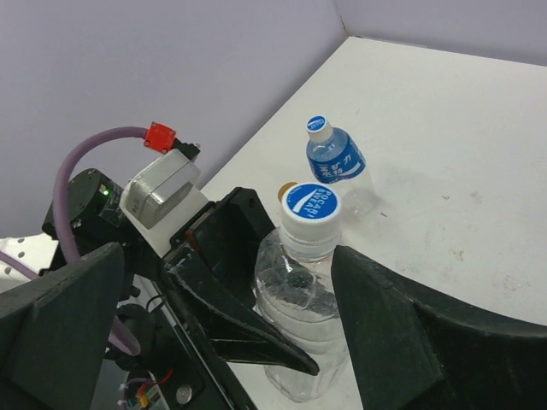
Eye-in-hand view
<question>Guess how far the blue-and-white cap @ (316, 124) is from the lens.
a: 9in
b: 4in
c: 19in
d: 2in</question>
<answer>c</answer>
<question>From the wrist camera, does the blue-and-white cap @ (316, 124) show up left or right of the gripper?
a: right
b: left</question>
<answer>a</answer>
